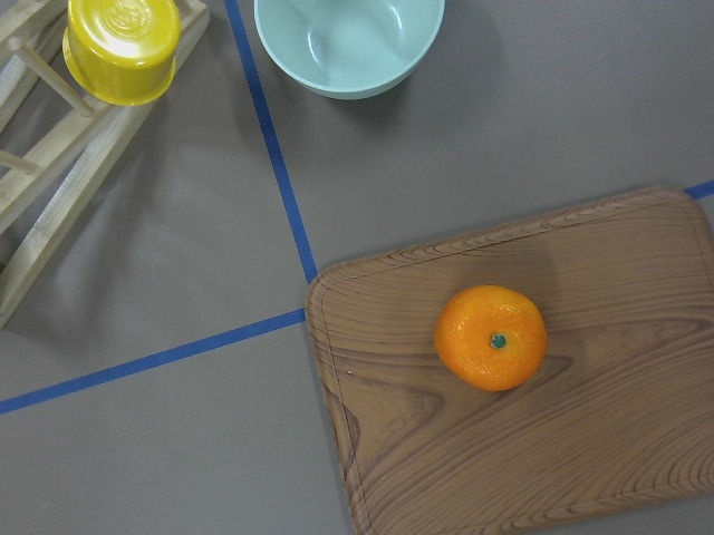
Operator: Give me the width of the orange, please.
Robot: 6.9 centimetres
Operator: Say the depth of the orange.
Robot: 32.9 centimetres
Operator: What distance separates the yellow cup from the camera?
Robot: 32.1 centimetres
